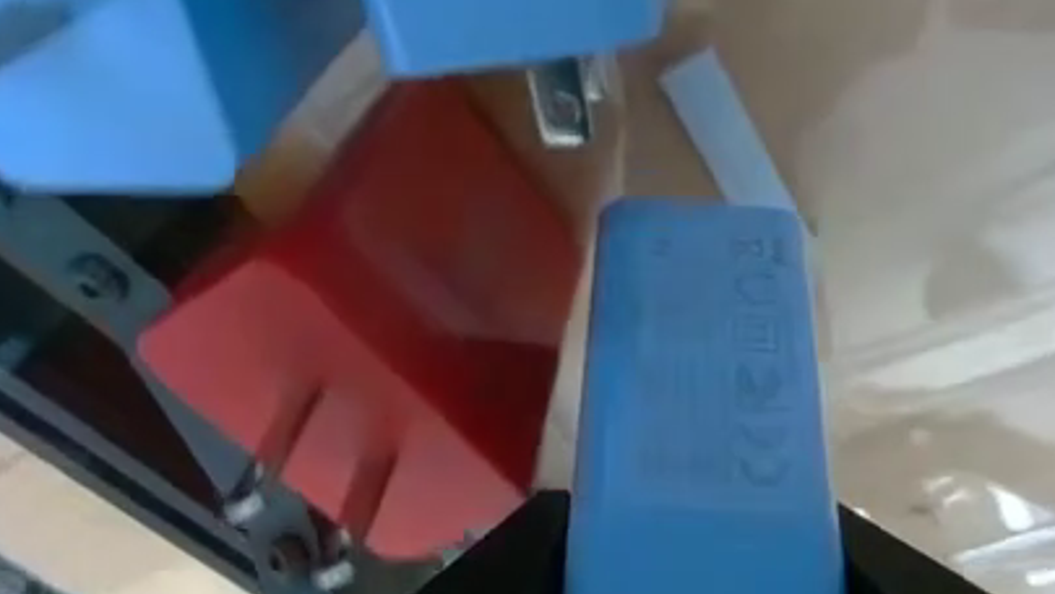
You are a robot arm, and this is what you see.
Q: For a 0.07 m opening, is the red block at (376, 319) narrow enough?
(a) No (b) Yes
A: (b) Yes
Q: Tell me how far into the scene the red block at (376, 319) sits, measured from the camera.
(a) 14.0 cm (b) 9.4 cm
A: (b) 9.4 cm
